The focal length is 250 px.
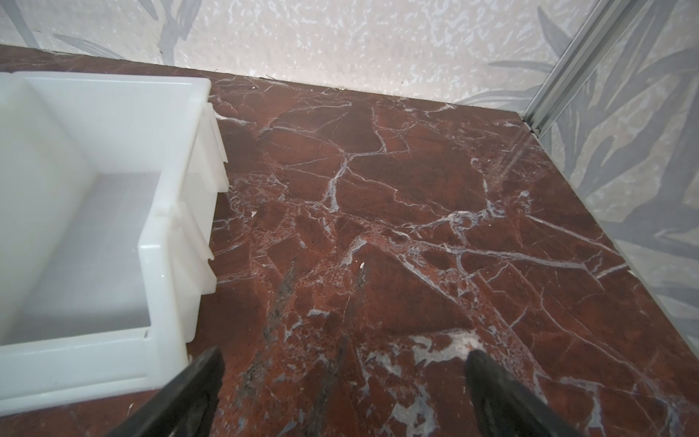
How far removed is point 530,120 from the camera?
0.41 metres

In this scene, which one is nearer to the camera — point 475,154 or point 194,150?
point 194,150

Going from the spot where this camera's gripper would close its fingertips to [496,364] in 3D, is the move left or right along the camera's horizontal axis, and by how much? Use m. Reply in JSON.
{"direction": "right", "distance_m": 0.052}

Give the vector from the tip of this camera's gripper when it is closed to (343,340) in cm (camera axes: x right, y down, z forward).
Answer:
(0.3, 2.4, 6.7)

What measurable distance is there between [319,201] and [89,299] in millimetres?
170

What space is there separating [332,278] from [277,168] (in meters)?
0.13

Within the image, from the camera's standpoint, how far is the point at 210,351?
0.09m

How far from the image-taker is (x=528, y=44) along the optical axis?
0.36m

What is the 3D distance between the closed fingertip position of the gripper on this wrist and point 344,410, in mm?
68

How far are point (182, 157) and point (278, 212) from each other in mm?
94

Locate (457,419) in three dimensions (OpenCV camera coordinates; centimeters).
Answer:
(6.7, 10.8, 14.2)

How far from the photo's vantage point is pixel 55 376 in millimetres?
106

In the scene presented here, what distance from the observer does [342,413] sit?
0.14 metres

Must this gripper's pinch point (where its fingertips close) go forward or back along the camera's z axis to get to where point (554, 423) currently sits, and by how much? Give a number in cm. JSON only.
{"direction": "back", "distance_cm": 3.4}

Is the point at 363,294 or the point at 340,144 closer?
the point at 363,294

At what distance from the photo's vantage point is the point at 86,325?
0.482ft

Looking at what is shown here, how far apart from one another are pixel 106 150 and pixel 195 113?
110mm

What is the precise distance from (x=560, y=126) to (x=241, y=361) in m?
0.52

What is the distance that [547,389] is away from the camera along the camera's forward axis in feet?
0.51

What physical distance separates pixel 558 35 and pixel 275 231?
1.527 ft

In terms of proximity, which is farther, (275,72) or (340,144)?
(275,72)

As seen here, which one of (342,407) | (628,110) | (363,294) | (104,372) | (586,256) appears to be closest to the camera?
(104,372)

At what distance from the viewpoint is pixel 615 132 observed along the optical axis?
314 millimetres

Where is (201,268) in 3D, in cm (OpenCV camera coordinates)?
(-8.0, 2.6, 14.1)

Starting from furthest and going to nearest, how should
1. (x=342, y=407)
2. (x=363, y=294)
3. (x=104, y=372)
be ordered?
(x=363, y=294)
(x=342, y=407)
(x=104, y=372)

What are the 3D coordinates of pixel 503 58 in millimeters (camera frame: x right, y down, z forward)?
(246, -228, 372)

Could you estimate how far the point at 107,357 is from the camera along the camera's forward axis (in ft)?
0.36
